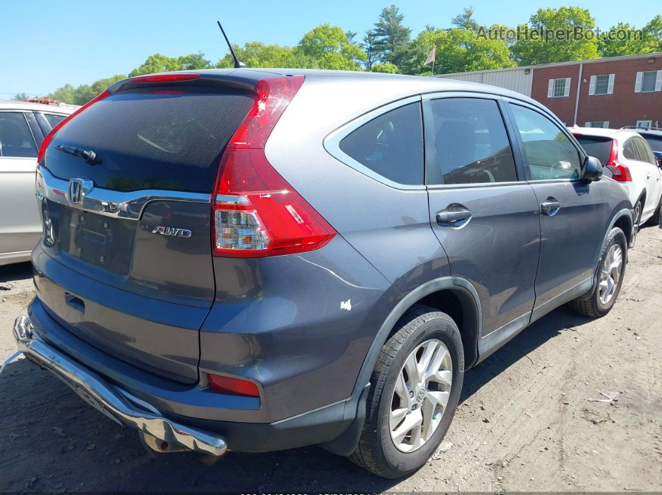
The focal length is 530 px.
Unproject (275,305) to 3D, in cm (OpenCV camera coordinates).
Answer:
(-20, 21, 189)

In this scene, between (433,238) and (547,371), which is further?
(547,371)

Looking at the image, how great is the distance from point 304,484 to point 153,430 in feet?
3.06

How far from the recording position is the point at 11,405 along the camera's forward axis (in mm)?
3133

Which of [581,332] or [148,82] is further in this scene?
[581,332]

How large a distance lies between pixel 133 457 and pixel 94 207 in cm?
134

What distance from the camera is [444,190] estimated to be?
2.59m

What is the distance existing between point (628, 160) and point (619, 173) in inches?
22.9

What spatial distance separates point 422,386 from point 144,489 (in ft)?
4.56

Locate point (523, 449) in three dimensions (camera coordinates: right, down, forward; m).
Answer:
(1.04, 1.09, 2.87)

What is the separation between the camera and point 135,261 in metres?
2.12

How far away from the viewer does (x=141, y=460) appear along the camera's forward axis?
2.70 metres

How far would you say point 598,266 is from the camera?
431 centimetres

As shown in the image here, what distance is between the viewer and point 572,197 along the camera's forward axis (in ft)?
12.1

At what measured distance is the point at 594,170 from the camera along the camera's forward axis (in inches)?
149

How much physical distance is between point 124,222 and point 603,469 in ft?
8.54

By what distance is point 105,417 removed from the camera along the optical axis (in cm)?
306

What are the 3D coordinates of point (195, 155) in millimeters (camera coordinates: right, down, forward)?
(-507, -344, 1992)

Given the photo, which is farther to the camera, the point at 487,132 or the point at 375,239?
the point at 487,132

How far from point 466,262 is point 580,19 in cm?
8138

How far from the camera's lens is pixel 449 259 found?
2.51 m

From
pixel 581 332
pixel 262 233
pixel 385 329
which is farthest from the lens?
pixel 581 332

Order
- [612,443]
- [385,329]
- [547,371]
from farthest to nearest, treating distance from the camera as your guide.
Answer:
[547,371]
[612,443]
[385,329]
